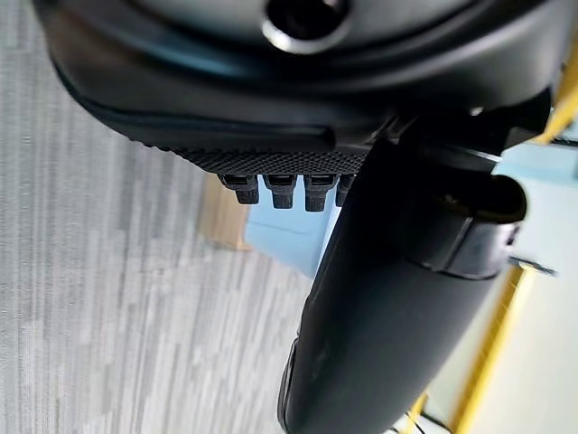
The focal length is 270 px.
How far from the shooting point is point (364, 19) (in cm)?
4.0

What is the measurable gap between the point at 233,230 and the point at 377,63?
33.64 inches

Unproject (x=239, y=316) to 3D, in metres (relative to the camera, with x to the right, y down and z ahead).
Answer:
(-0.295, 0.420, 1.294)

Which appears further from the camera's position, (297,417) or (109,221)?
(109,221)

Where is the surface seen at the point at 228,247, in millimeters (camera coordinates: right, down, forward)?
(-290, 75, 1083)

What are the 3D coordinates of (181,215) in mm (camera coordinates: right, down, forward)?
(-374, -40, 850)

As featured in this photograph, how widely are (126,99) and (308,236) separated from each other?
26.58 inches

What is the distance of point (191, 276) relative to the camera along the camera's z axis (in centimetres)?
95.9

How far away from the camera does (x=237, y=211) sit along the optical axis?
33.77 inches

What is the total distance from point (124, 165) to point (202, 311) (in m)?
0.624

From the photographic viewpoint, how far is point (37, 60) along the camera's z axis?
1.588ft

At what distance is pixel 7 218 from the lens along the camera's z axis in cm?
51.7

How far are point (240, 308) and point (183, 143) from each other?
1297 millimetres

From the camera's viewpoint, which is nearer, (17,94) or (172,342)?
(17,94)

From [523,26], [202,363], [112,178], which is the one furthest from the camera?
[202,363]

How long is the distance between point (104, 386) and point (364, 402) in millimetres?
1032

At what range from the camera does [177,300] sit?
938 mm

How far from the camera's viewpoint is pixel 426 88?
4.6cm

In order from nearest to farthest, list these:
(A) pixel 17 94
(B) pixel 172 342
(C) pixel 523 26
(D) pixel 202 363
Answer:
(C) pixel 523 26 < (A) pixel 17 94 < (B) pixel 172 342 < (D) pixel 202 363

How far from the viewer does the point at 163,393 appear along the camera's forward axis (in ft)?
3.320

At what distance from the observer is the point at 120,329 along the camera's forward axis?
789 mm

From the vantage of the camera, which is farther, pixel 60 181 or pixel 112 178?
pixel 112 178

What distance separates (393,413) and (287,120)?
0.072 metres
